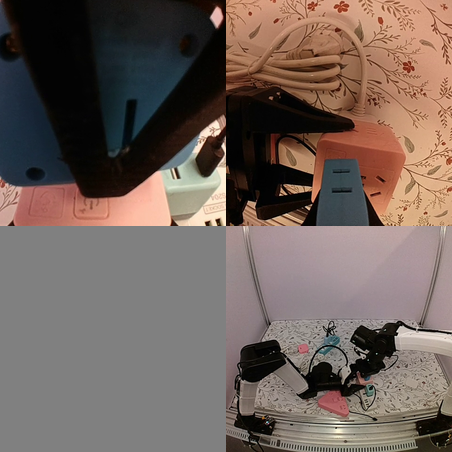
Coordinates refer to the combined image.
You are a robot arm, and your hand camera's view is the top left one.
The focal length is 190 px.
Q1. the 3d offset from hand to the pink socket cube at pixel column 93, row 211 in hand frame
A1. Right 0.0 inches, up 1.2 inches and back 0.7 inches.

